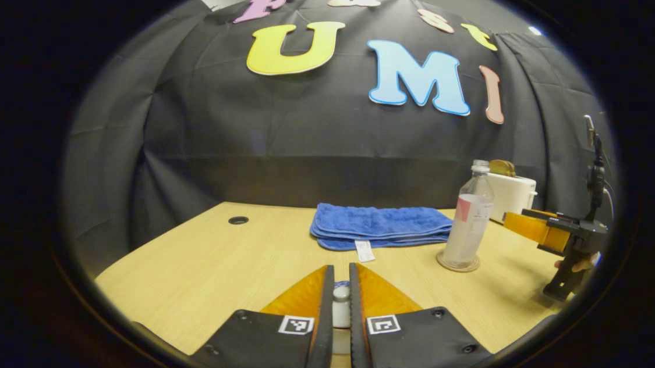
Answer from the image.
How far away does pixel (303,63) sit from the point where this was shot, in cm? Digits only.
48.7
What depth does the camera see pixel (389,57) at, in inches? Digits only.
19.2
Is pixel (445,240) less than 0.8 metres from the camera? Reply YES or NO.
YES
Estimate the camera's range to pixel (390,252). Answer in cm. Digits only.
33.4
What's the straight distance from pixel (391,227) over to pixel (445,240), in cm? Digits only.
13.7
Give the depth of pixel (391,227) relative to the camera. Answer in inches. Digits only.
15.7
